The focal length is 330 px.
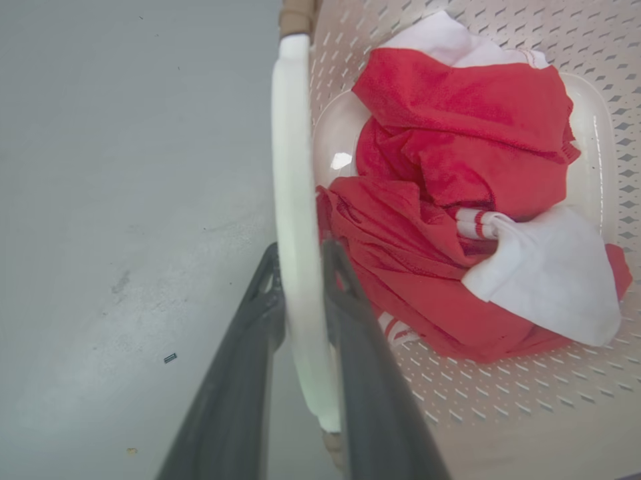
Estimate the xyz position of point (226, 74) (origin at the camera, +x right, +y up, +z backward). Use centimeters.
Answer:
(-8.0, 14.0, -26.9)

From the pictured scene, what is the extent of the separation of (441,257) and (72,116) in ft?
1.018

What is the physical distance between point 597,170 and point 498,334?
176 millimetres

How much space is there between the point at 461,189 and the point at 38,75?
352 mm

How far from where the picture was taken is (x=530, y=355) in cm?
23.5

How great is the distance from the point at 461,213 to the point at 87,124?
29.8 cm

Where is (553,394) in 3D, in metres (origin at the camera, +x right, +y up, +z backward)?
(0.152, -0.102, -0.215)

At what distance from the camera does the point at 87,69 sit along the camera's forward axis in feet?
0.871

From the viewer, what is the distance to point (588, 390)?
21.5cm

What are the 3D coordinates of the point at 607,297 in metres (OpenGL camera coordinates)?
(0.196, -0.039, -0.223)

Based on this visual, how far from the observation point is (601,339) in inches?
8.83

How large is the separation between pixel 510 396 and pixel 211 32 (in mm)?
360

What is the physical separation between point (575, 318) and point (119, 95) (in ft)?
1.262

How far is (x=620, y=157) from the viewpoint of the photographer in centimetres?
26.0

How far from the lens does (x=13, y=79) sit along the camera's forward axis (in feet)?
0.853

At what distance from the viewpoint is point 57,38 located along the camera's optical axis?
0.264 m

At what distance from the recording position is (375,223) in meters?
0.217

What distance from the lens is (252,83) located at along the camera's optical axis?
10.53 inches
